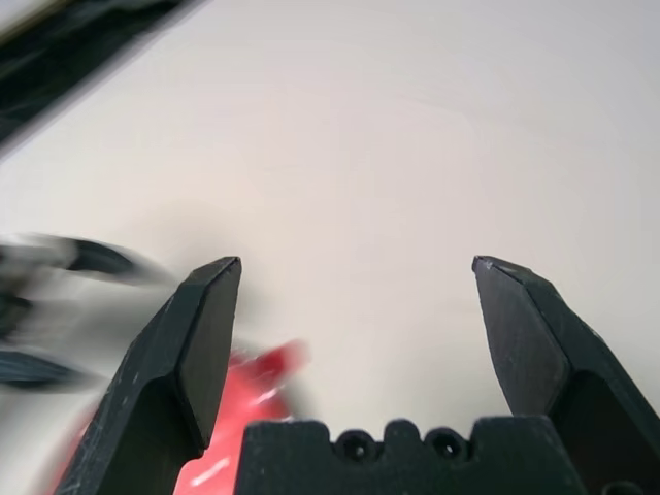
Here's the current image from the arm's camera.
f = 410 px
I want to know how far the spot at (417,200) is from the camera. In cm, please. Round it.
Roughly 37 cm.

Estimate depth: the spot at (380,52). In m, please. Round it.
Maybe 0.52 m.

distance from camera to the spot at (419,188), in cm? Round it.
It's roughly 38 cm from the lens.

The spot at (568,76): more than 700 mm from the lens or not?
nope

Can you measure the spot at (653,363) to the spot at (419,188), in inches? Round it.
I get 8 in.

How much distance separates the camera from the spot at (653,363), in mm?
253 mm.

